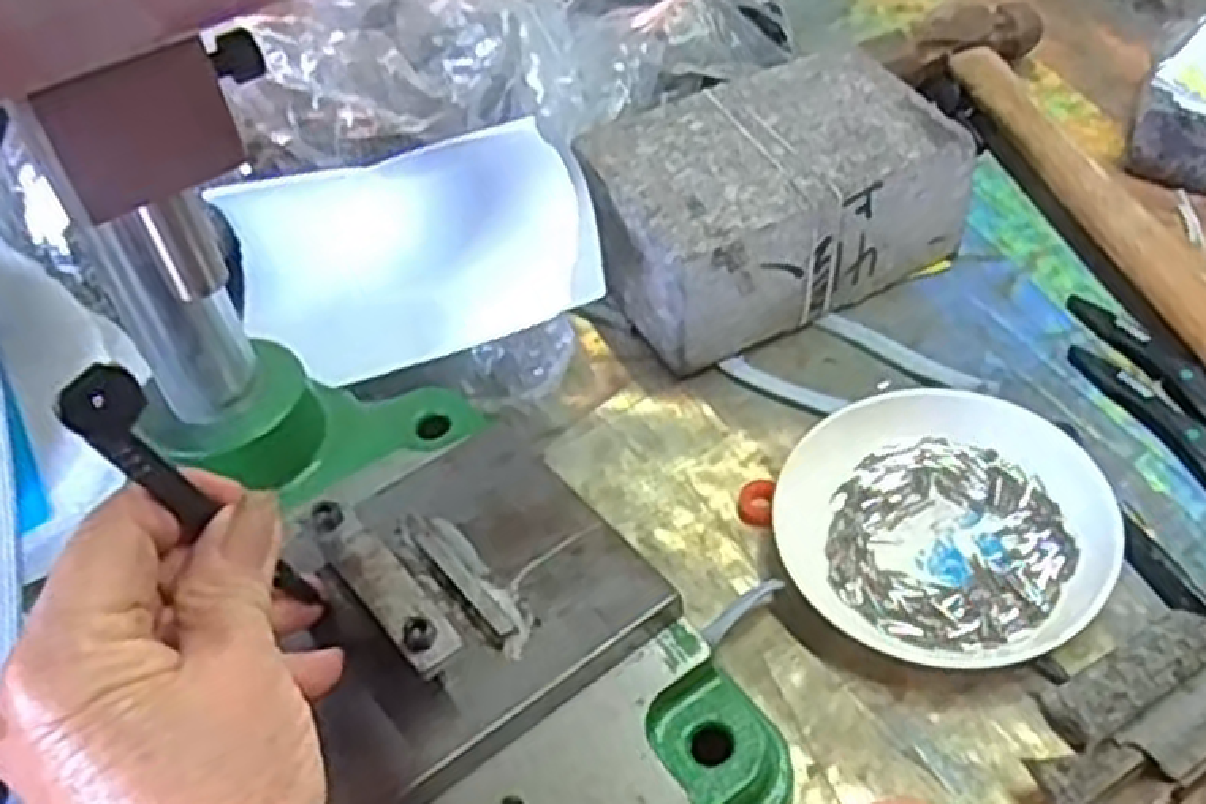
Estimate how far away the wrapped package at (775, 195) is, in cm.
51.9
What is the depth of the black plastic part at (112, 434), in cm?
28.9
